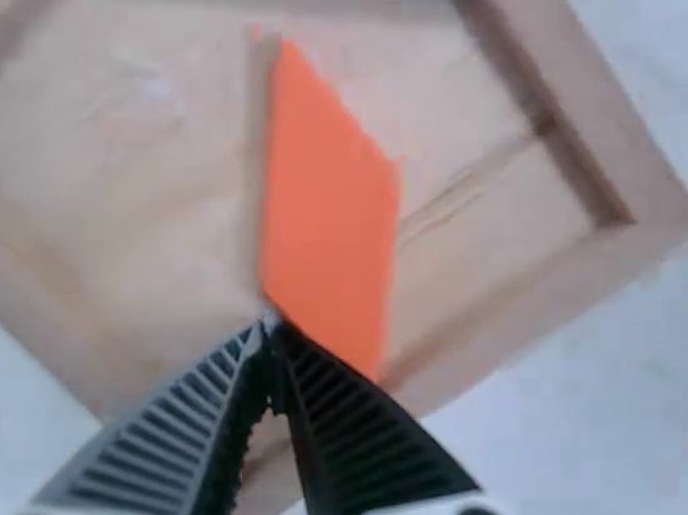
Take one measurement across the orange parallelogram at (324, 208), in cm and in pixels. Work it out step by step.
Actual span ≈ 2.7 cm
Opposite edges: (263, 204), (396, 214)
Span in pixels = √((396 - 263)² + (214 - 204)²) = 133 px
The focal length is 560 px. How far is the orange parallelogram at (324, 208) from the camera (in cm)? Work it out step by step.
Distance from the camera = focal length · actual span / span in pixels = 560 · 2.7 / 133 = 11.4 cm
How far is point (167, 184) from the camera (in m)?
0.11
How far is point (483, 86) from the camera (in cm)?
10.4
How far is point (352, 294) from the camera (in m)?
0.12
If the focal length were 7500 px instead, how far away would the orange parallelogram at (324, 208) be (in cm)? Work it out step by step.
Distance from the camera = focal length · actual span / span in pixels = 7500 · 2.7 / 133 = 152.3 cm
